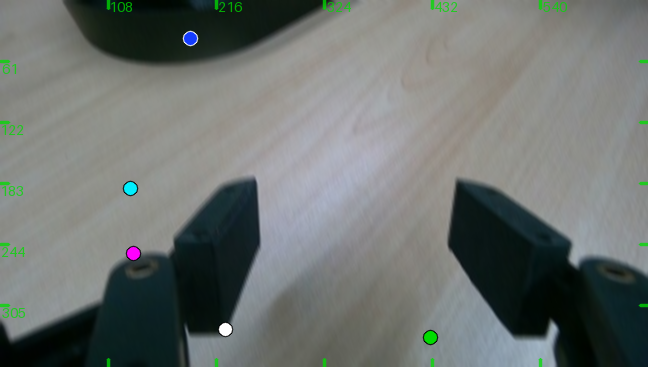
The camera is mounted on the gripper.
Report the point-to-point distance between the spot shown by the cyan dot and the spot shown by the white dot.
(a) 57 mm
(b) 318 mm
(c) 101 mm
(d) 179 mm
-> c
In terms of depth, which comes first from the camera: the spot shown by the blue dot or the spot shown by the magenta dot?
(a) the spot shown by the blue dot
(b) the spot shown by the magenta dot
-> b
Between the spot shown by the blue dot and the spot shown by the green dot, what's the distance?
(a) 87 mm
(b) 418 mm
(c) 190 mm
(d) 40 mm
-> c
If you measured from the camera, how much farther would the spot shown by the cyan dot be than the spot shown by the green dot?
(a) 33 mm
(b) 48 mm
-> a
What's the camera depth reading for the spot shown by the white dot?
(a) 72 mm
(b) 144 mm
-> a
